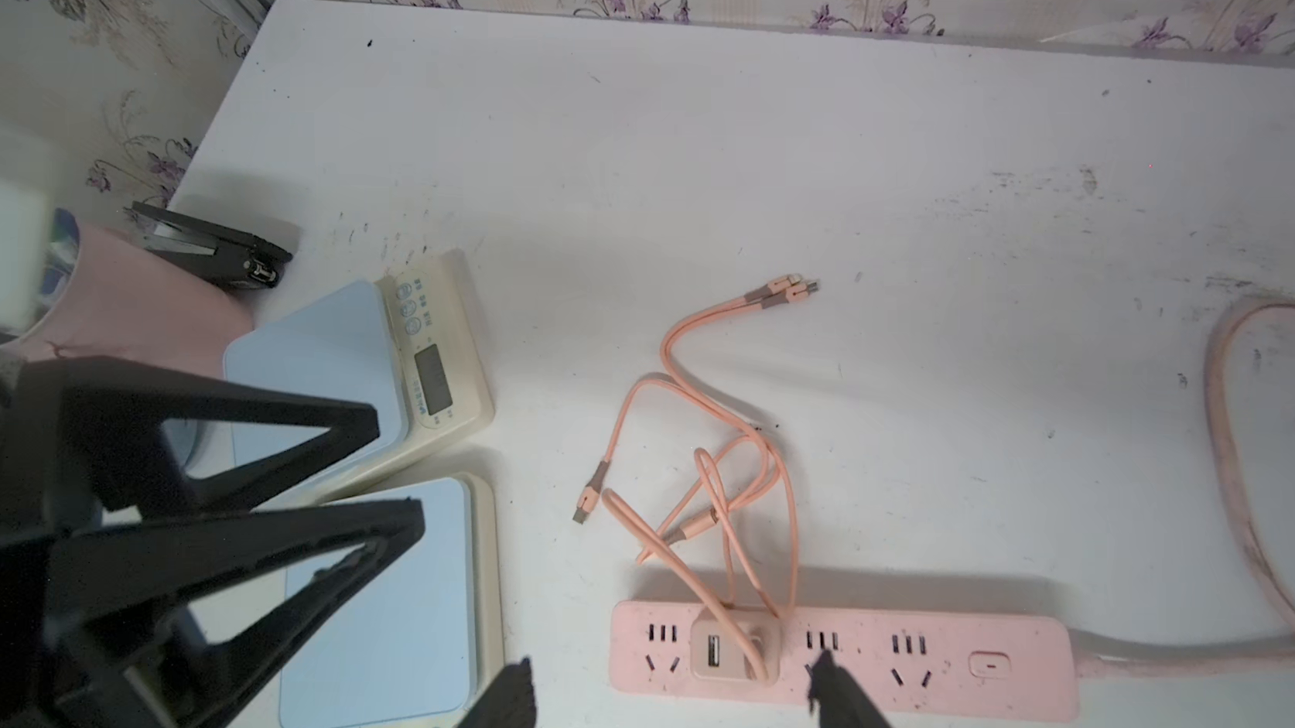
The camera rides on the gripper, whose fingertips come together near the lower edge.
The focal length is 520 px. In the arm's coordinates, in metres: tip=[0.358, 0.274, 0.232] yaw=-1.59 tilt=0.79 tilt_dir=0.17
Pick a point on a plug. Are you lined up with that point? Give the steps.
Plug: pixel (720, 662)
Where the gripper would land if lowered straight down: (734, 622)
Gap right in the picture ≈ -0.008 m
Gap up in the picture ≈ -0.019 m
Picture right, in the arm's axes = (cos(yaw), sin(yaw)) = (cos(-1.59), sin(-1.59)) = (-0.019, -1.000)
Picture up, in the arm's axes = (-sin(yaw), cos(yaw)) = (1.000, -0.019)
Move = gap right * picture right + gap up * picture up = -0.008 * (-0.019, -1.000) + (-0.019) * (1.000, -0.019) = (-0.019, 0.008) m
New position = tip + move = (0.358, 0.274) + (-0.019, 0.008) = (0.339, 0.282) m
Distance to move = sqrt((-0.019)^2 + 0.008^2) = 0.021 m
Lined up (within 0.02 m)? 0.021 >= 0.02, so no
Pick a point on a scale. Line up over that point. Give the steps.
Scale: pixel (380, 346)
Where the gripper would land if lowered straight down: (734, 622)
Gap right in the picture ≈ -0.237 m
Gap up in the picture ≈ 0.159 m
Picture right, in the arm's axes = (cos(yaw), sin(yaw)) = (cos(-1.59), sin(-1.59)) = (-0.019, -1.000)
Picture up, in the arm's axes = (-sin(yaw), cos(yaw)) = (1.000, -0.019)
Move = gap right * picture right + gap up * picture up = -0.237 * (-0.019, -1.000) + 0.159 * (1.000, -0.019) = (0.164, 0.234) m
New position = tip + move = (0.358, 0.274) + (0.164, 0.234) = (0.522, 0.508) m
Distance to move = sqrt(0.164^2 + 0.234^2) = 0.286 m
Lined up already (within 0.02 m)? 0.286 >= 0.02, so no
